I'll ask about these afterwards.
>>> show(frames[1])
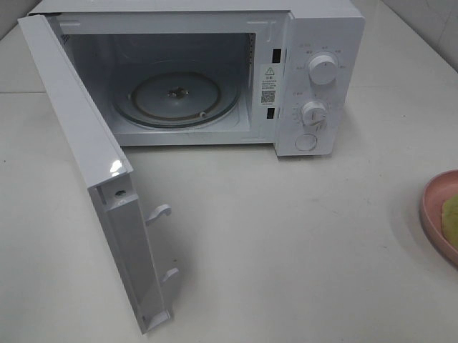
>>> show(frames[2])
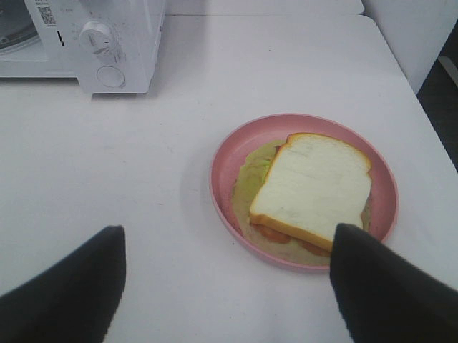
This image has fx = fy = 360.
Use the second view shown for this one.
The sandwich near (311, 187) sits 14.6 in from the camera.
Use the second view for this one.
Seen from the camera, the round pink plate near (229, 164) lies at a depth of 17.4 in.
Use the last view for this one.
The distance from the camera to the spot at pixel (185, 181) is 17.2 in.
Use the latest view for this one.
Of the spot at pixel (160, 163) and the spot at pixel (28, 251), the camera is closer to the spot at pixel (28, 251).
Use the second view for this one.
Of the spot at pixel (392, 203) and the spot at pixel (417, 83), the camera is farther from the spot at pixel (417, 83).
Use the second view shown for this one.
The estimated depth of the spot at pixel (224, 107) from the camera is 20.6 in.
